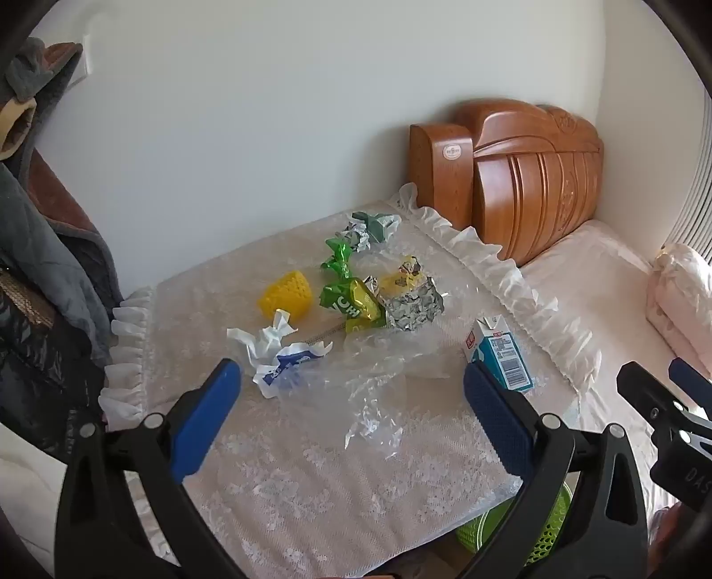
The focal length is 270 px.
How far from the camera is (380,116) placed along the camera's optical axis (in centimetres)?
50.1

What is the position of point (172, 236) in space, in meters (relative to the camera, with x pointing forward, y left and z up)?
(0.462, 0.359, 0.108)

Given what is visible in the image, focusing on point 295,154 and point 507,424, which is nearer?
point 507,424

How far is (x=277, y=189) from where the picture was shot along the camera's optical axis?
51.4 centimetres

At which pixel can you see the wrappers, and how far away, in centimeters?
(356, 303), 33.0 centimeters

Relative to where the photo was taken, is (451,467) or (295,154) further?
(295,154)

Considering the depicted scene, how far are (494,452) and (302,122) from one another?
60.6 cm

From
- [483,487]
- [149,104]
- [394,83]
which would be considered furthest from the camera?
[394,83]

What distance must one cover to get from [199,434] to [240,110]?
50.7 cm

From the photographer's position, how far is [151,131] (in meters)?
0.33

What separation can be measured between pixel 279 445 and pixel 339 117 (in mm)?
564

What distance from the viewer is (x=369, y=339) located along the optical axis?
0.37 meters

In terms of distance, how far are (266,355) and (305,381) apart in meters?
0.07

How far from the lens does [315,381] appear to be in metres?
0.33

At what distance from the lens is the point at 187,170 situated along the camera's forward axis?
40.7cm

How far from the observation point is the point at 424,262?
18.53 inches

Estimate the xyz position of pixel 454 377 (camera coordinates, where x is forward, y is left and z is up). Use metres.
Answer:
(0.324, -0.134, -0.111)

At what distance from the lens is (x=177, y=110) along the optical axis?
329mm
